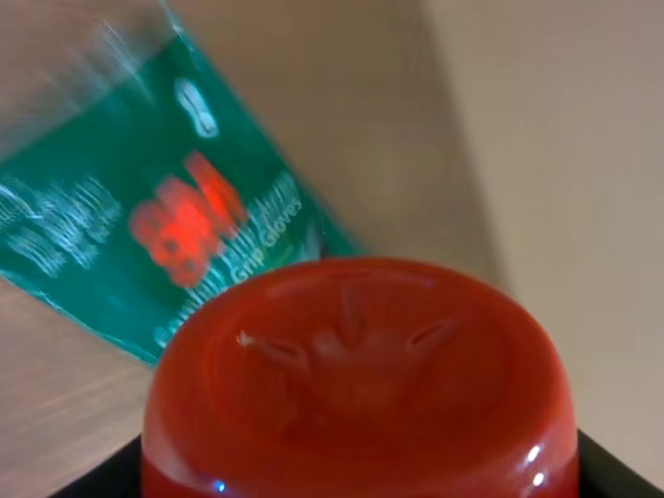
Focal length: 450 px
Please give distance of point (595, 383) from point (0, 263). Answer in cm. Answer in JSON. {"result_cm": 51.8}
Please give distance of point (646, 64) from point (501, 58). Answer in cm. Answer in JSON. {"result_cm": 12.9}
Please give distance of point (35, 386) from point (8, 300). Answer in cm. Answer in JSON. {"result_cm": 3.6}
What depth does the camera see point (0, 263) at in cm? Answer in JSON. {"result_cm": 18.0}
